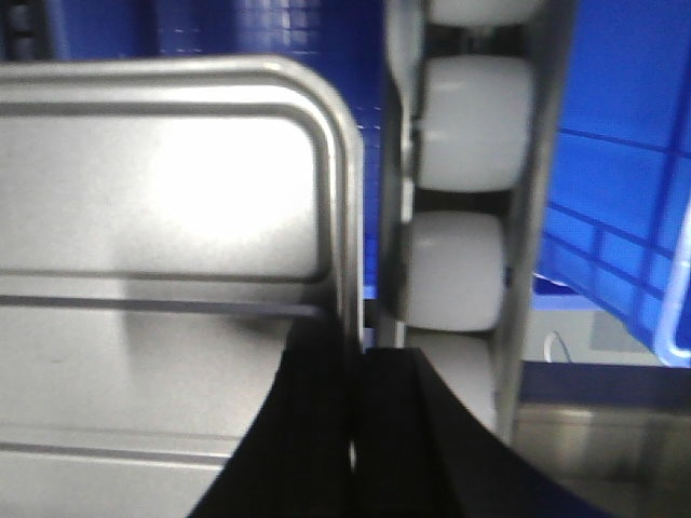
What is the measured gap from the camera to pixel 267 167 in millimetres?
113

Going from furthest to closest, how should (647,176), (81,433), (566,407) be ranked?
1. (647,176)
2. (566,407)
3. (81,433)

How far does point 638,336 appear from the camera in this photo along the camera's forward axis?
1.184 feet

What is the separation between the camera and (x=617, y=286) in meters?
0.38

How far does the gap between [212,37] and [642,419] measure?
1.958ft

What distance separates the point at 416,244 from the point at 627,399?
110 mm

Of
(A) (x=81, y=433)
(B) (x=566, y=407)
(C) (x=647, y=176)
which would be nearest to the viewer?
(A) (x=81, y=433)

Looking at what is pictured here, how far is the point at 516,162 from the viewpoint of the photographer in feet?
0.38

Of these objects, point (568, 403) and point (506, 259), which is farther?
point (568, 403)

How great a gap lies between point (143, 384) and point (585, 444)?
0.14 m

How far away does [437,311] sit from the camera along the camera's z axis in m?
0.13

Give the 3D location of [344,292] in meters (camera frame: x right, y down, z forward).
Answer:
(0.000, 0.011, 0.118)

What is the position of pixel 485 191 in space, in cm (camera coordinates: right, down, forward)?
(3.4, -1.2, 13.0)

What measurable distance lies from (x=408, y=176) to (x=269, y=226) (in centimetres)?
3.4

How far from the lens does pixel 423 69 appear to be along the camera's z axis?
116 mm

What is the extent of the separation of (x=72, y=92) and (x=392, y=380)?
87mm

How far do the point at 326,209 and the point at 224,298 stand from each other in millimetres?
32

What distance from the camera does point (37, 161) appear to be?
0.12 metres

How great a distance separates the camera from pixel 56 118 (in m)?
0.12

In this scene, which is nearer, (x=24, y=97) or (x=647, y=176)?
(x=24, y=97)

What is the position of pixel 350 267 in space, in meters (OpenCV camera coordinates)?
(0.001, 0.006, 0.118)

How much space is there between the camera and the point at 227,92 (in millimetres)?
106
